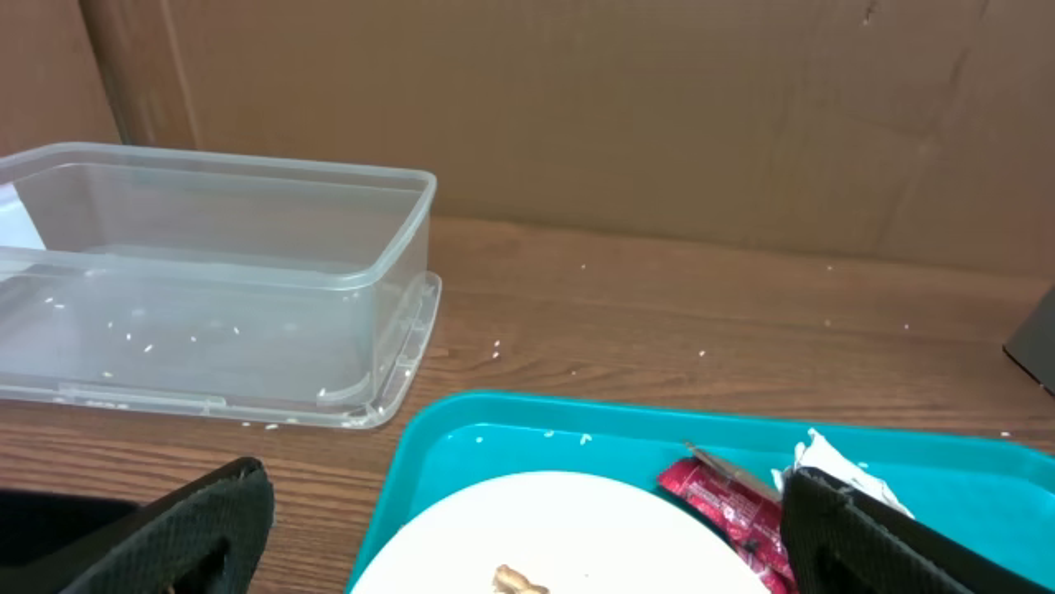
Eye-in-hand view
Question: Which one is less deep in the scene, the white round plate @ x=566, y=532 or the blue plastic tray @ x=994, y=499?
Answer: the white round plate

